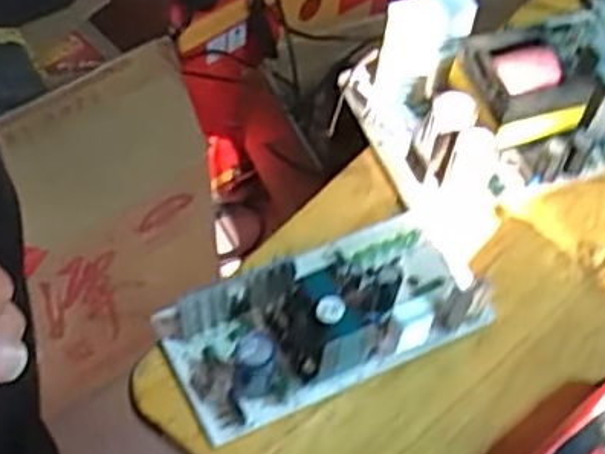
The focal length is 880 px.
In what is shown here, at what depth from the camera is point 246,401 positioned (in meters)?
0.378

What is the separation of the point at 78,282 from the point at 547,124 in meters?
0.485

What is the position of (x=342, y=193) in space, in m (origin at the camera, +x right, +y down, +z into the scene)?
(0.021, -0.016, 0.465)

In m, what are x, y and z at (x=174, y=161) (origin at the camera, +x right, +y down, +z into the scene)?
(-0.112, -0.055, 0.779)

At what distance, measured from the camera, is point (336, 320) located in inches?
14.47

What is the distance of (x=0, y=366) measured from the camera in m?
0.312

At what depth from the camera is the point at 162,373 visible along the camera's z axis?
39.3cm

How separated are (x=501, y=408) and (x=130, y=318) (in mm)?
588

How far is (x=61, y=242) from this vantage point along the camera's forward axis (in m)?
0.729

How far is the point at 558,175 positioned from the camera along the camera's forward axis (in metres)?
0.469

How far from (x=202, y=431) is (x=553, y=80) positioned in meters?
0.246

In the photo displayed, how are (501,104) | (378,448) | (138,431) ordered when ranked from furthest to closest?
(138,431), (501,104), (378,448)

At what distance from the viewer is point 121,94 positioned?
73.2 centimetres

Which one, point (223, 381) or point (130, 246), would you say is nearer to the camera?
point (223, 381)

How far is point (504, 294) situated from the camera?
0.428 metres

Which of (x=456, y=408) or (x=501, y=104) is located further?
(x=501, y=104)

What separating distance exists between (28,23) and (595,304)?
0.638m

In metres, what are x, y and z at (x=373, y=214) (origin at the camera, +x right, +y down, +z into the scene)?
(0.036, -0.005, 0.455)

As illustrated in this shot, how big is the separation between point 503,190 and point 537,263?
0.044m

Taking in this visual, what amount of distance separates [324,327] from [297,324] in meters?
0.014

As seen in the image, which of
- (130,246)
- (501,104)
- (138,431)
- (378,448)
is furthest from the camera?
(138,431)

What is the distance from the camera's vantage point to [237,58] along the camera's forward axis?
1019mm

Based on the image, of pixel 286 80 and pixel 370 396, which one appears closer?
pixel 370 396
